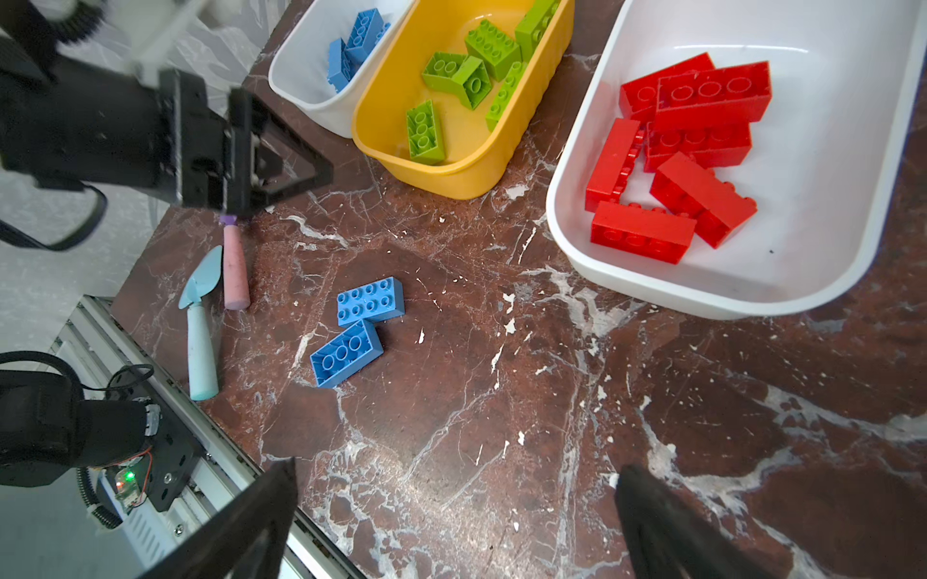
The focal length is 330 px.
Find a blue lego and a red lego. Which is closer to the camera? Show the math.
Blue lego: at (355, 348), depth: about 30.7 cm
Red lego: at (652, 234), depth: about 22.8 cm
Depths: 22.8 < 30.7
Closer: red lego
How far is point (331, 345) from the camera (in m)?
0.315
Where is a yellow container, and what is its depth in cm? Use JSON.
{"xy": [439, 22], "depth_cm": 37.0}
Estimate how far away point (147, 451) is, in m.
0.366
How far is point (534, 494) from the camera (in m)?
0.237
